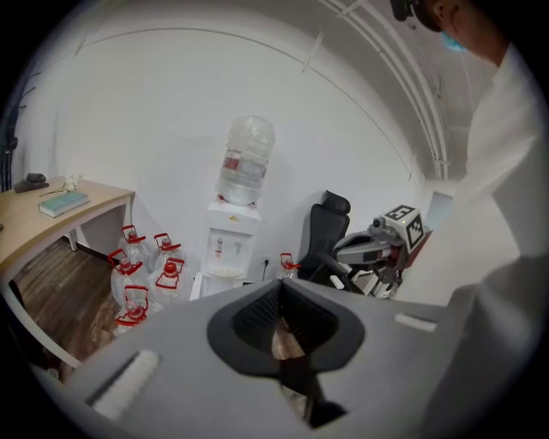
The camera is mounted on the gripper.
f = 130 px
Q: What's the camera's distance to the surface at (170, 278), in centimetres?
A: roughly 52.5cm
Q: What's the camera's distance to the surface at (179, 198), in centimetres?
A: roughly 77.1cm
Q: What's the camera's distance to the dispenser seen at (229, 249), in centimetres?
A: roughly 74.7cm
Q: What's the camera's distance to the surface at (244, 156), in centimetres?
A: roughly 61.2cm
Q: What's the camera's distance to the surface at (175, 239), in centimetres?
A: roughly 83.5cm
